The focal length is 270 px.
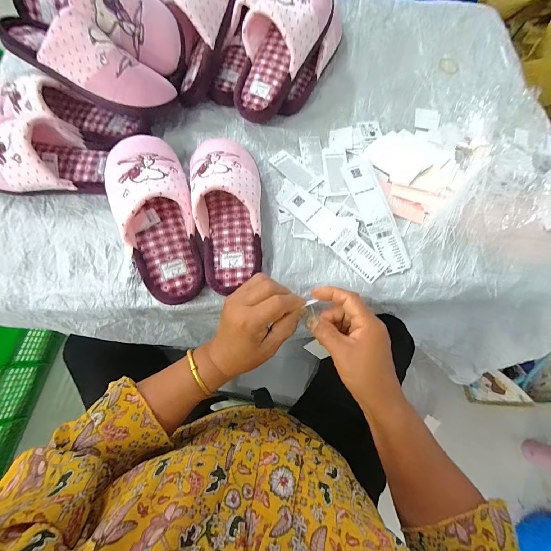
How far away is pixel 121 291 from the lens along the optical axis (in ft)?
1.292

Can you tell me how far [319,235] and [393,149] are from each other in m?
0.209

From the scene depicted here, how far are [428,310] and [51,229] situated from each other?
0.784 metres

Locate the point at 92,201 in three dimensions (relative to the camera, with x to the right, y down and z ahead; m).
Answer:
(-0.295, -0.120, 0.438)

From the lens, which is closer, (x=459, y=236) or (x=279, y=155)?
(x=459, y=236)

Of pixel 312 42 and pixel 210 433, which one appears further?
pixel 312 42

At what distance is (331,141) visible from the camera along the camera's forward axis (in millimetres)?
485

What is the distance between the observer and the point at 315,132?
1.615 feet

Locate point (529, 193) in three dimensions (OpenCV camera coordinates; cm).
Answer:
(36.1, -11.7, 38.6)

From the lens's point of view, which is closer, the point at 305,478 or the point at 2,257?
the point at 305,478

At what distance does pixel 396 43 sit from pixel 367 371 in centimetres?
64.0

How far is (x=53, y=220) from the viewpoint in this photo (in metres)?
0.428

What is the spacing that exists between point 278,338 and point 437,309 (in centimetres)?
51.1

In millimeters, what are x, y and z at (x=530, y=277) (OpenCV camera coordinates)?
(387, 4, 412)

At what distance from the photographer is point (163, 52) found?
43.7cm

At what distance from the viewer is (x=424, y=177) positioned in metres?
0.449

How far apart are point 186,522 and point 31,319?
37.9 cm

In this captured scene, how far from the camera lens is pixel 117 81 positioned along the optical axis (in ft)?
1.316

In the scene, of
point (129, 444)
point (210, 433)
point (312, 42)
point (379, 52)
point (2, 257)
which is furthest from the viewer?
point (379, 52)

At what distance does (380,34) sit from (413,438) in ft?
2.331

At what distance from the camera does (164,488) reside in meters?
0.229

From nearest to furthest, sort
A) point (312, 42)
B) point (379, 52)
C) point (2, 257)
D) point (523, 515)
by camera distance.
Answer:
point (2, 257), point (312, 42), point (379, 52), point (523, 515)

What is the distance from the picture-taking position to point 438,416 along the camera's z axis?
0.836 metres
